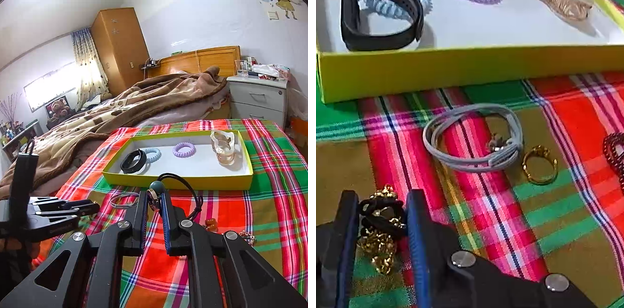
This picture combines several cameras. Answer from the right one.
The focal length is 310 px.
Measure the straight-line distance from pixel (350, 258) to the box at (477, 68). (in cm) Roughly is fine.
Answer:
~13 cm
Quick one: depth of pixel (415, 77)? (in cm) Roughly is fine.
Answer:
That's 16 cm.
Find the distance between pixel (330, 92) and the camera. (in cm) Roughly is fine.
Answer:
Depth: 14 cm.
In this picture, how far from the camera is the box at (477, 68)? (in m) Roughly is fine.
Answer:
Depth: 0.17 m.
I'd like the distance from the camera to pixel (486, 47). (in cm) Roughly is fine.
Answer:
Roughly 16 cm.
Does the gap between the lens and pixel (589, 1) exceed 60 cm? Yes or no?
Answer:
no
